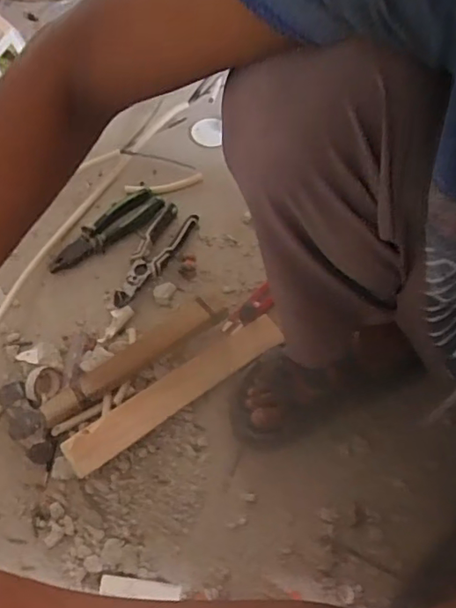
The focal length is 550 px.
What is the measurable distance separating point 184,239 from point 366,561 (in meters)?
0.482

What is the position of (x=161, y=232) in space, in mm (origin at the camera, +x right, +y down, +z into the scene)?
(-97, -104, 807)

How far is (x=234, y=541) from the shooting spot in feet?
1.999

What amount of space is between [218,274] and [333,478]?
1.029 feet

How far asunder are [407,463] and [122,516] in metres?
0.337

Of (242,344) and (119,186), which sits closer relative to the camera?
(242,344)

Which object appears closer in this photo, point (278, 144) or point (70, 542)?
point (278, 144)

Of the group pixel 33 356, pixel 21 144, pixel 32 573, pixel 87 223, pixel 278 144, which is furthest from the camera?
pixel 87 223

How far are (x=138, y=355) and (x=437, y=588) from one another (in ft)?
1.388

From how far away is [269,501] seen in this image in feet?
2.071

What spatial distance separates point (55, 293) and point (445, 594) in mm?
600

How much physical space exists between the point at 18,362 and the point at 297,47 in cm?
57.2

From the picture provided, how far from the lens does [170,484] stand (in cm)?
63.7

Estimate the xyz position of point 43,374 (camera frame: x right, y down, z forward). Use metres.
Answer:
(-0.230, 0.087, 0.678)

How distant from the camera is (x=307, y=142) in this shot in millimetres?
289

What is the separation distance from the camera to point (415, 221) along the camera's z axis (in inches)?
13.39

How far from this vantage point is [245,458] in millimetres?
656

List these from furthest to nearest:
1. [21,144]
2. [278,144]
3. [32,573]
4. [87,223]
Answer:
[87,223] → [32,573] → [21,144] → [278,144]

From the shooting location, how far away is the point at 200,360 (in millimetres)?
695

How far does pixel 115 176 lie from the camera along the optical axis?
33.50 inches

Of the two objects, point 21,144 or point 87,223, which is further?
point 87,223

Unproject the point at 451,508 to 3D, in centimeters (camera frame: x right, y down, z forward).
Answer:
(25.2, 23.1, 61.3)

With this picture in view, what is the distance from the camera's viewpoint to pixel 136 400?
0.660 m
